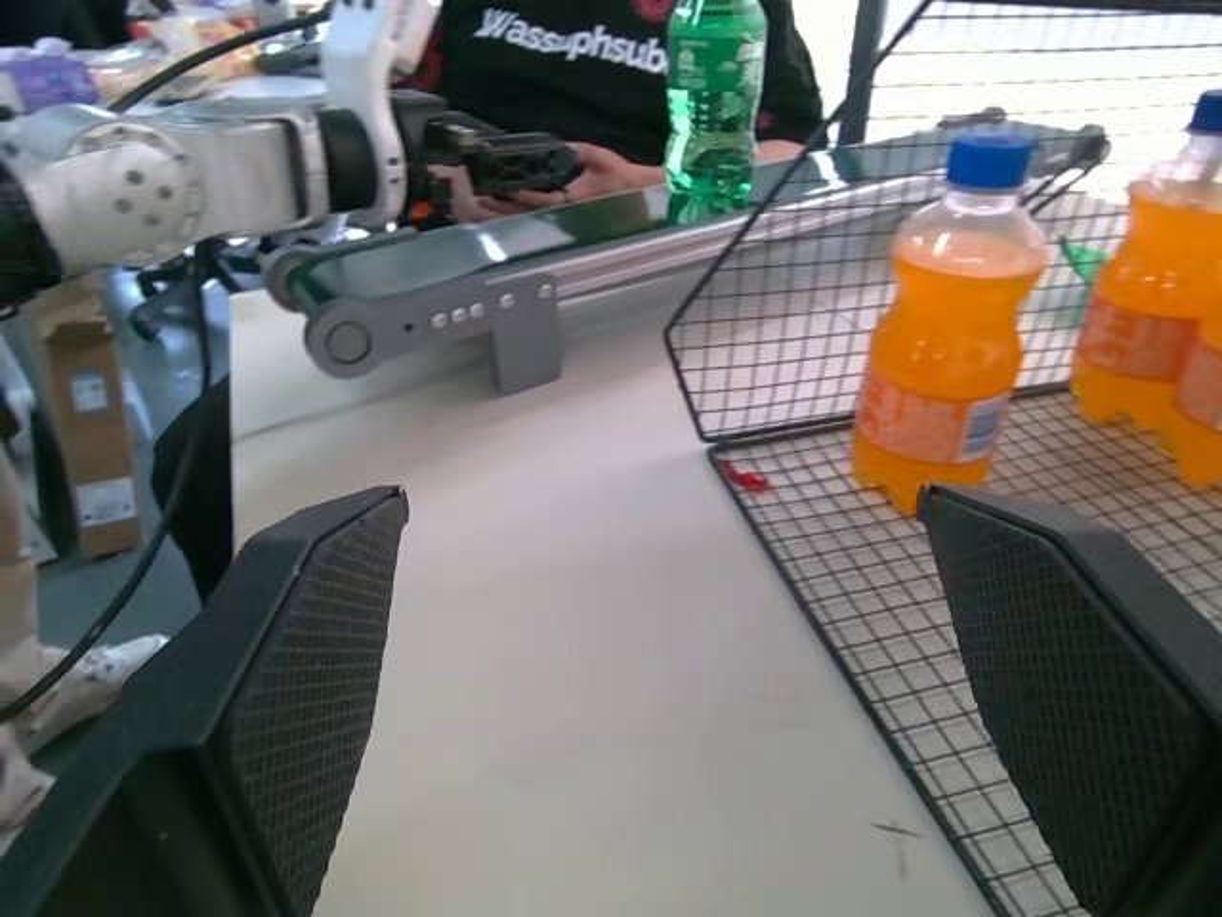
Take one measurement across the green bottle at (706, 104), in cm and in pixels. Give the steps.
Real size ≈ 6.1 cm
Endpoints: (669, 104), (759, 105)
Size in pixels = √((759 - 669)² + (105 - 104)²) = 90 px
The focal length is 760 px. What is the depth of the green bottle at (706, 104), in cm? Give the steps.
Distance = focal length × real size / size in pixels = 760 × 6.1 / 90 = 51.5 cm
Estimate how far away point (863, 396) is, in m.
0.335
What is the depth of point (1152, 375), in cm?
36.4
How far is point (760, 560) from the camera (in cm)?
32.0
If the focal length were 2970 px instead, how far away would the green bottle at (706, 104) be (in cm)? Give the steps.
Distance = focal length × real size / size in pixels = 2970 × 6.1 / 90 = 201.3 cm
